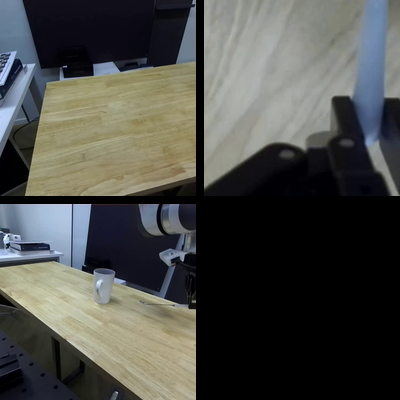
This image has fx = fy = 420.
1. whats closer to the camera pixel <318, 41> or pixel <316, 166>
Pixel <316, 166>
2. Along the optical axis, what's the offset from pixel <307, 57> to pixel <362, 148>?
About -10.8 centimeters
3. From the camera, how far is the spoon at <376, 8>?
About 15.4 centimeters
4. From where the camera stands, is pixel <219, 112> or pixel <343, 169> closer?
Pixel <343, 169>
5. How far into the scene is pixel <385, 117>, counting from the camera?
About 16.4 centimeters
